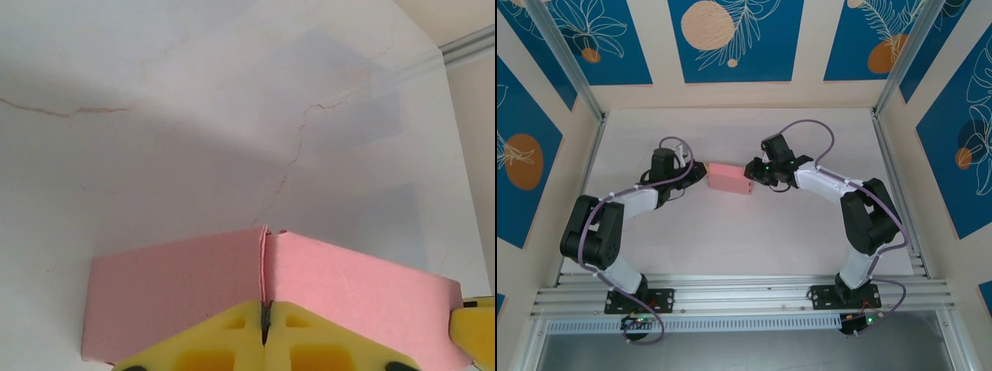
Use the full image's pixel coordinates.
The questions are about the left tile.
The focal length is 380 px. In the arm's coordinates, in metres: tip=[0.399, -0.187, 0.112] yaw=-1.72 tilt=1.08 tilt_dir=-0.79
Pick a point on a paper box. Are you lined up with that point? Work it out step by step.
Paper box: pixel (356, 289)
Spot straight below the gripper: (140, 323)
Gap right in the picture: about 0.050 m
Gap up in the picture: about 0.011 m
Picture right, in the arm's axes = (cos(yaw), sin(yaw)) = (cos(-1.72), sin(-1.72)) = (-0.149, -0.989)
Picture up, in the arm's axes = (-sin(yaw), cos(yaw)) = (0.989, -0.149)
Move = gap right * picture right + gap up * picture up = 0.050 * (-0.149, -0.989) + 0.011 * (0.989, -0.149) = (0.003, -0.051) m
Target = tip + move = (0.399, -0.187) + (0.003, -0.051) = (0.402, -0.238) m
Distance to move = sqrt(0.003^2 + (-0.051)^2) = 0.051 m
Lined up (within 0.02 m)? 0.051 >= 0.02, so no
